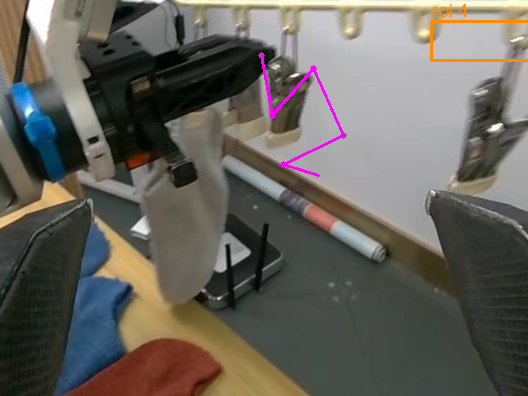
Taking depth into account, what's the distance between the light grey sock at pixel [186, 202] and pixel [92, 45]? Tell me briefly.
Looks like 12.5 cm.
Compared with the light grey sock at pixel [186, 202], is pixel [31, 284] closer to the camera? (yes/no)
Yes.
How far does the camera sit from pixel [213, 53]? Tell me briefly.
23.5 cm or so.
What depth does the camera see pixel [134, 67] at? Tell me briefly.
21.5 cm.
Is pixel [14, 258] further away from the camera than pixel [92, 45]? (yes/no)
No.
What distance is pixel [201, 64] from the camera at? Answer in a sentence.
The camera is 23.0 cm from pixel [201, 64].
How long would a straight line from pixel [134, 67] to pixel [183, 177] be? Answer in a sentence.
I'd say 5.5 cm.
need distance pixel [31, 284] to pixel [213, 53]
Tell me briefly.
Around 18.5 cm.
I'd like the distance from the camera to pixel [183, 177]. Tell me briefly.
Estimated at 22.3 cm.
